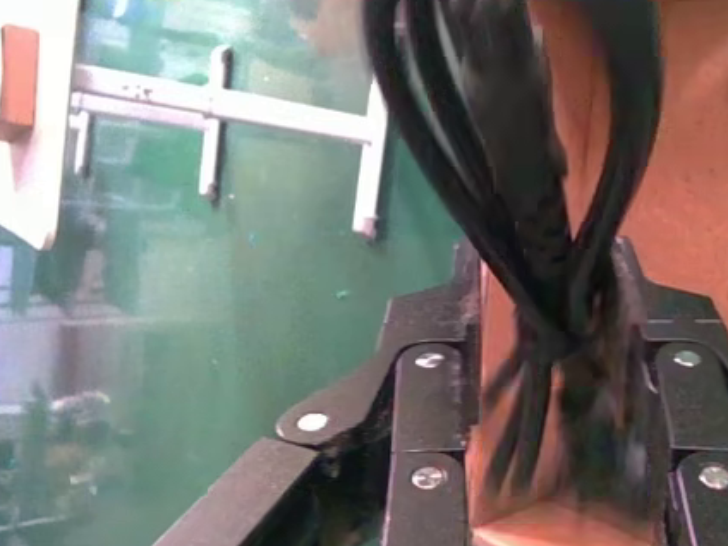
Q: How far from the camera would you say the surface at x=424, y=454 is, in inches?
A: It's 3.9 in away.
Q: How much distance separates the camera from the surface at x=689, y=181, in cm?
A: Estimated at 30.6 cm.
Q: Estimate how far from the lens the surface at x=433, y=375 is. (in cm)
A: Its depth is about 11.7 cm.
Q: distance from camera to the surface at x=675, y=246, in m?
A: Roughly 0.312 m from the viewpoint.
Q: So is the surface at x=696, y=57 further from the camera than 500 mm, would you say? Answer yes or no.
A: no
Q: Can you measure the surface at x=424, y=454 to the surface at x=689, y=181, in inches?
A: Roughly 10.0 in.
